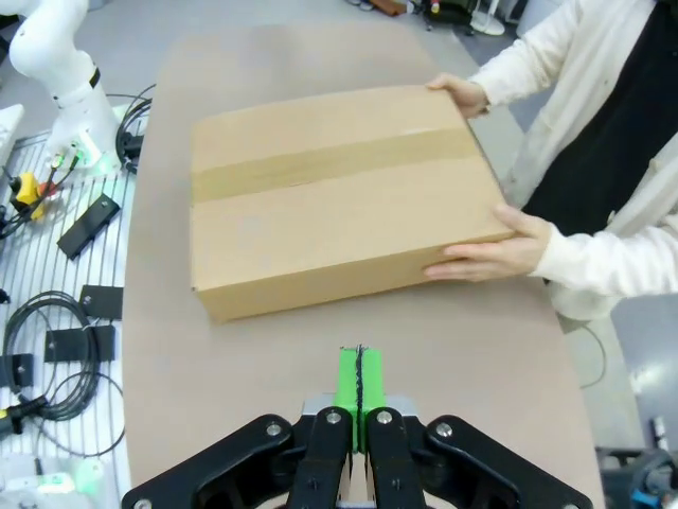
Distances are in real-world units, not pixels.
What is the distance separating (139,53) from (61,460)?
2.532 metres

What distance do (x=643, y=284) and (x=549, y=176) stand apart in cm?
26.1

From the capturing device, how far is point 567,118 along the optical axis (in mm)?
496

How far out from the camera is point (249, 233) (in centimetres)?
39.7

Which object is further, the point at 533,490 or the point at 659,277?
the point at 659,277

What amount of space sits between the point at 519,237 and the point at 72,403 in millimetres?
709

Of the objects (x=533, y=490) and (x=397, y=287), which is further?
(x=397, y=287)

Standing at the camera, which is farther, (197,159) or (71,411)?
(71,411)

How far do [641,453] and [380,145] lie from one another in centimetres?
137.4

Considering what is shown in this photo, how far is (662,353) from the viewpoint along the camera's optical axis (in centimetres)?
141.6

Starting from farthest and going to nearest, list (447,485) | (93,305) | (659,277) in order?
(93,305)
(659,277)
(447,485)

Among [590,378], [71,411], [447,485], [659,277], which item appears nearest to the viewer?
[447,485]

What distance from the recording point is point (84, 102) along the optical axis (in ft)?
1.994

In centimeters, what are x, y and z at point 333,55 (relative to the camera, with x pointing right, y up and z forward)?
(-1.6, 44.3, 73.2)

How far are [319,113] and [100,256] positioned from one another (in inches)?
19.68

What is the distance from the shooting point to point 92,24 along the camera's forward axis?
2288 millimetres

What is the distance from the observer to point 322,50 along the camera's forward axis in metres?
0.739

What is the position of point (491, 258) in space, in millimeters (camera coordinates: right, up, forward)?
(163, 7, 396)

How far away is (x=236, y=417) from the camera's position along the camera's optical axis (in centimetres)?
40.6

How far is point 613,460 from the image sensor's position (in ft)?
3.449

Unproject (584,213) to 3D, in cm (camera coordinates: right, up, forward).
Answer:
(37.1, 7.8, 49.9)

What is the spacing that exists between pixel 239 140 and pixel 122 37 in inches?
107.62

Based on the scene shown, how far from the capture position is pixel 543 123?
1.858 feet
